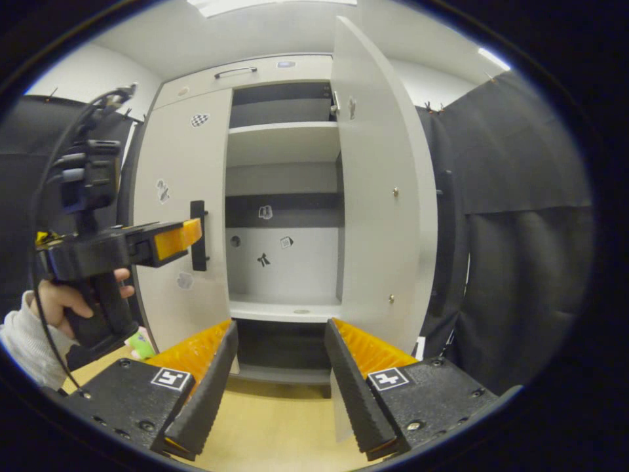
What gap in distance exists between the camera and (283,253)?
63.1cm

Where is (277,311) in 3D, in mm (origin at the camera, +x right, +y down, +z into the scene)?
(-78, 191, 435)

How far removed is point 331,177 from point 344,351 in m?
0.587

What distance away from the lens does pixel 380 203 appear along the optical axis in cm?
19.1

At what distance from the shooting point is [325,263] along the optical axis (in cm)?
63.0

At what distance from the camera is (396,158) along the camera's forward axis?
0.467 ft

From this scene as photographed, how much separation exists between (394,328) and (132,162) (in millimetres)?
1347

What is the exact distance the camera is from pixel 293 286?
0.632 metres

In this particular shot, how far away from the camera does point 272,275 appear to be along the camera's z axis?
0.632 meters

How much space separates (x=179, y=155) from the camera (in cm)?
35.8

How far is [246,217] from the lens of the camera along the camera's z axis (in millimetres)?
631

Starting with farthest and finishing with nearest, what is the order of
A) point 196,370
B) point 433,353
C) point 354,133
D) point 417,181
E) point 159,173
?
point 433,353
point 159,173
point 354,133
point 417,181
point 196,370

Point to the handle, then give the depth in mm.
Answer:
(199, 254), 338 mm

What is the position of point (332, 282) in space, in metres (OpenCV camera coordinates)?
(0.058, 0.160, 0.632)

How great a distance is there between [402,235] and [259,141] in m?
0.422

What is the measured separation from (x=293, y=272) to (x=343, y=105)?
520mm

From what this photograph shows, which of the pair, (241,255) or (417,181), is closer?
(417,181)

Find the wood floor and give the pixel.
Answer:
(272, 426)

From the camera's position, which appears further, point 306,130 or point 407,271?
point 306,130
